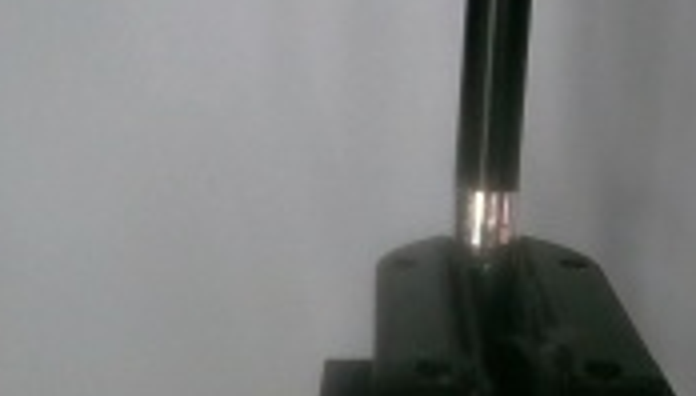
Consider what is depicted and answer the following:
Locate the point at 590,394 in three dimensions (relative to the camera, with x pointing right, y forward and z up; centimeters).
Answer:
(2.1, 7.2, -1.7)

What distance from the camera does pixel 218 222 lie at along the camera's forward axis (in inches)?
6.73

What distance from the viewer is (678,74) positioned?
0.16 meters

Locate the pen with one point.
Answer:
[498,18]

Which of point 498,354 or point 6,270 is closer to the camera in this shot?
point 498,354

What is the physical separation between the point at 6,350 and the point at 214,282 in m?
0.04

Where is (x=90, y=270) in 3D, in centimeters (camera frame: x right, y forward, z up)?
(-5.1, 17.4, -1.5)

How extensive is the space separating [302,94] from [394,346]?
9.5cm

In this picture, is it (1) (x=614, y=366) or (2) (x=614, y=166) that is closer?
(1) (x=614, y=366)

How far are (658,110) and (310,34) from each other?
0.218 feet

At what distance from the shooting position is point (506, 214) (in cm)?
8.7

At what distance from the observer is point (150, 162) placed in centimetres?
17.2

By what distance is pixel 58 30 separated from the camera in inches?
6.82

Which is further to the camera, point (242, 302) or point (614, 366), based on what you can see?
point (242, 302)

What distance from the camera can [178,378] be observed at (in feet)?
0.57

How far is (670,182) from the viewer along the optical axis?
6.33 inches

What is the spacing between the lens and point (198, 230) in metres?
0.17

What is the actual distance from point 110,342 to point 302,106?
0.06m
